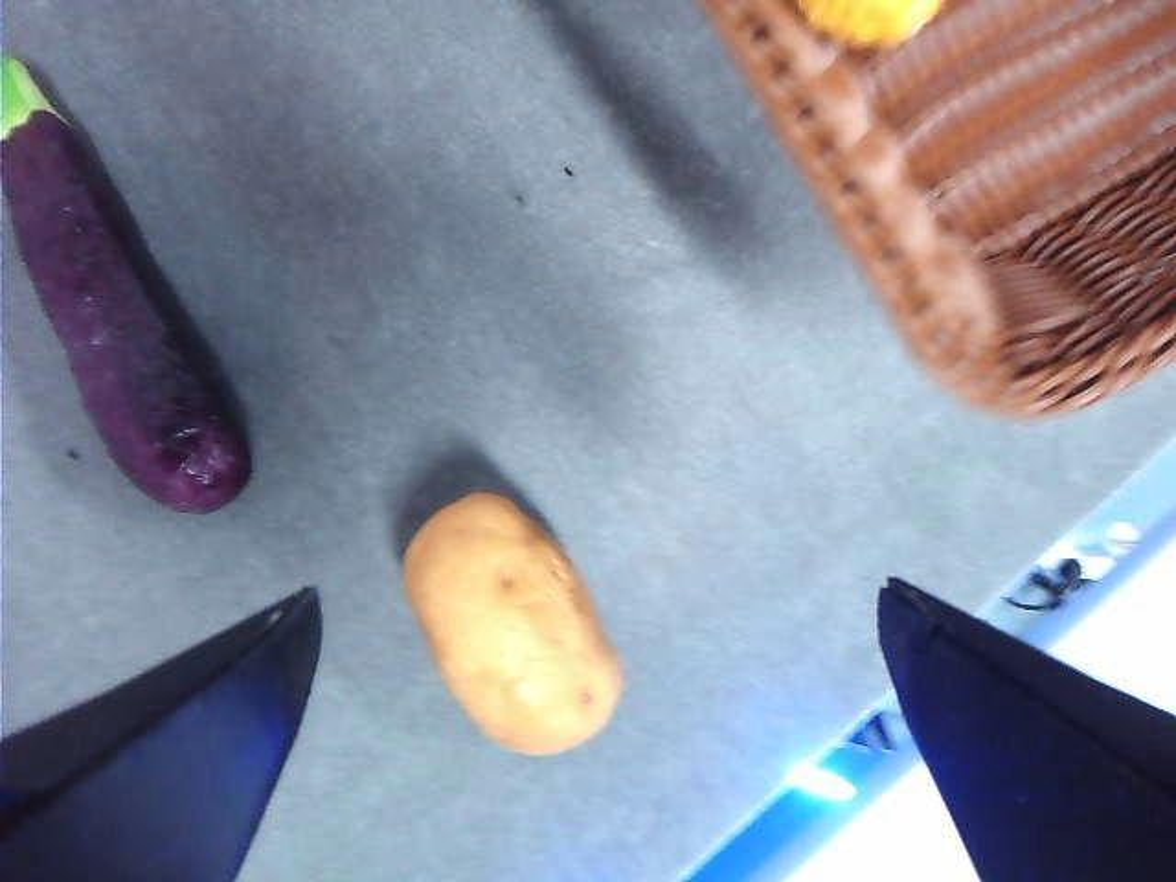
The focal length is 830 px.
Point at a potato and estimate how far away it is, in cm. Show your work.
Pixel: (513, 623)
Opposite edges: (446, 506), (576, 747)
Span in the image = sqrt((576 - 446)^2 + (747 - 506)^2) = 274 px
Actual span ≈ 8.9 cm
Distance from the camera = focal length * actual span / span in the image = 830 * 8.9 / 274 = 27.0 cm
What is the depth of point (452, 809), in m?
0.300
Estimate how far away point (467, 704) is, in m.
0.268
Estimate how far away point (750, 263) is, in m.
0.354
